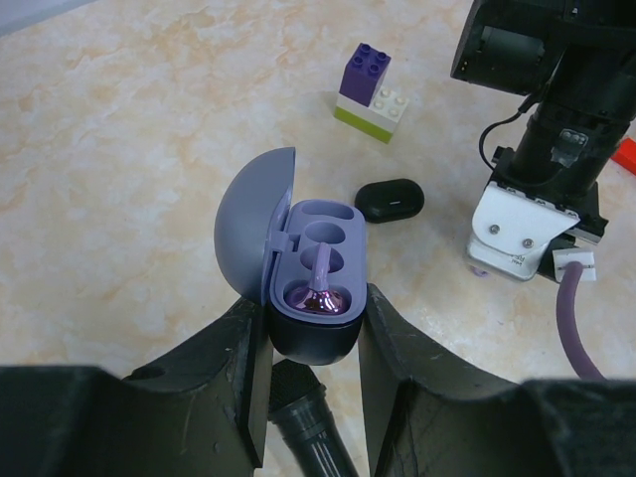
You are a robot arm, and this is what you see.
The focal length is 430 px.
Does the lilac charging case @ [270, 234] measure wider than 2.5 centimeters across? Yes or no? yes
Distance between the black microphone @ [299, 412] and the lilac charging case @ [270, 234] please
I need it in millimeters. 226 millimeters
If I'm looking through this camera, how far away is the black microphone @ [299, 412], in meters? 0.310 meters
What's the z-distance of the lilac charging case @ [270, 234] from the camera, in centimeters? 12.3 centimeters
